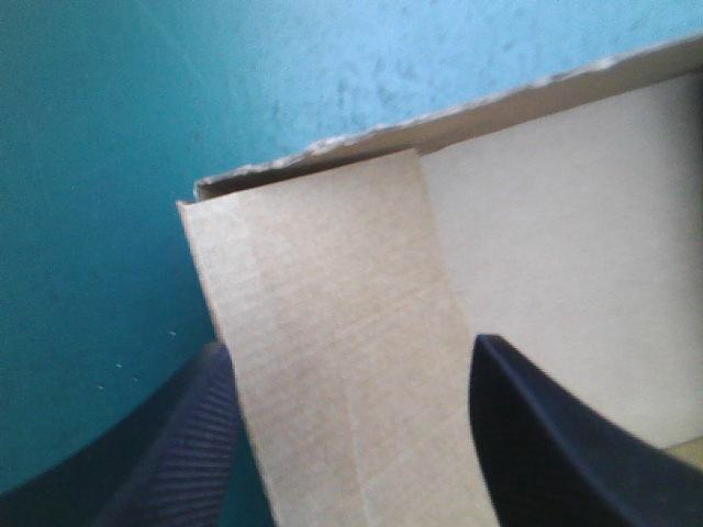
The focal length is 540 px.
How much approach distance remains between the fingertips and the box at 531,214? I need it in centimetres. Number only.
15.3
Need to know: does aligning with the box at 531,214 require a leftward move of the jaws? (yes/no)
No
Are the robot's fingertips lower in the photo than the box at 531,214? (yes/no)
Yes
